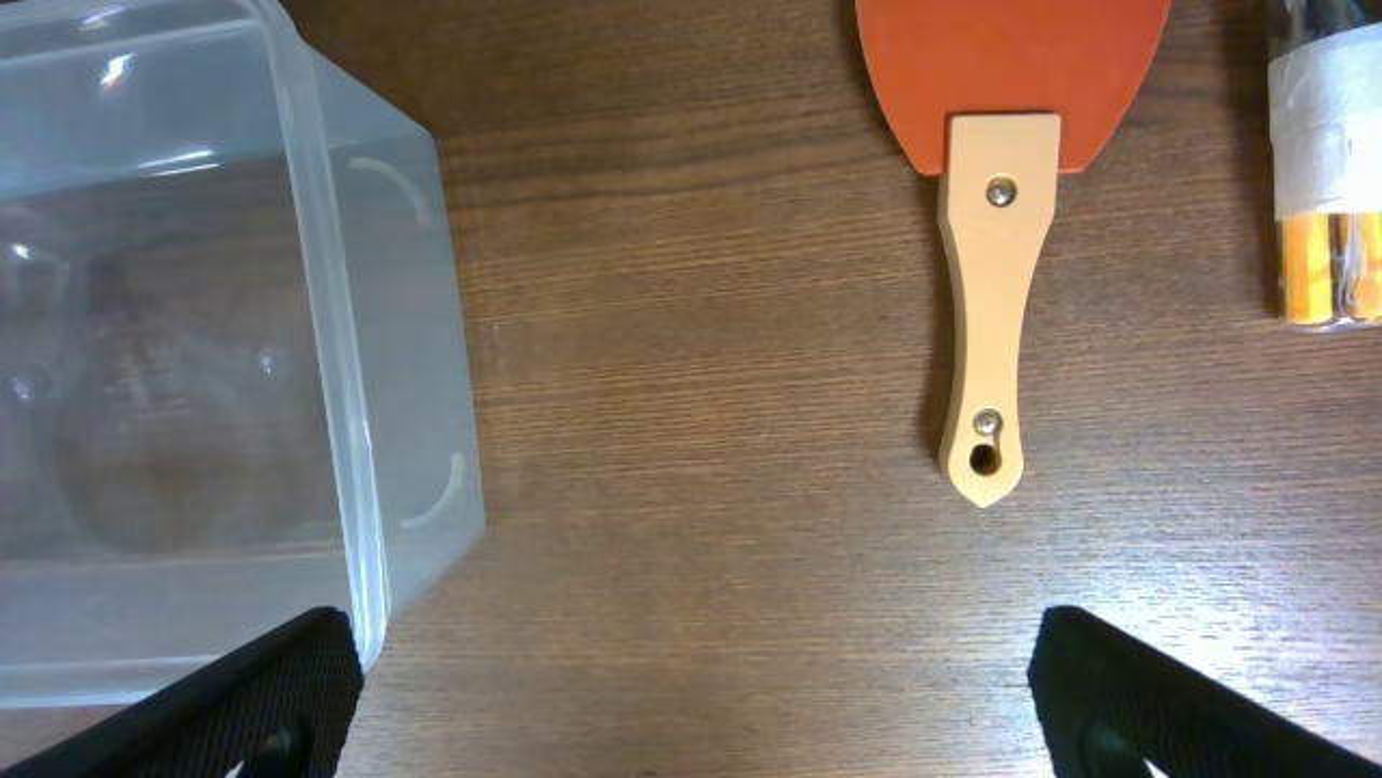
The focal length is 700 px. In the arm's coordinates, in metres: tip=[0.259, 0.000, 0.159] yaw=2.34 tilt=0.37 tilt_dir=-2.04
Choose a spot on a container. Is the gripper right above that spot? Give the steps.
Container: pixel (242, 465)
Going straight down, the gripper lands at: (744, 444)
Error right in the image ≈ -0.212 m
Error up in the image ≈ -0.015 m
Image right, in the arm's axes = (cos(yaw), sin(yaw)) = (cos(2.34), sin(2.34)) = (-0.696, 0.718)
Image up, in the arm's axes = (-sin(yaw), cos(yaw)) = (-0.718, -0.696)
Move = error right × image right + error up × image up = -0.212 × (-0.696, 0.718) + (-0.015) × (-0.718, -0.696) = (0.158, -0.142) m
New position = tip + move = (0.259, 0.000) + (0.158, -0.142) = (0.417, -0.142) m
Length of the move = √(0.158² + (-0.142)²) = 0.212 m
Lined up (within 0.02 m)? 0.212 ≥ 0.02, so no
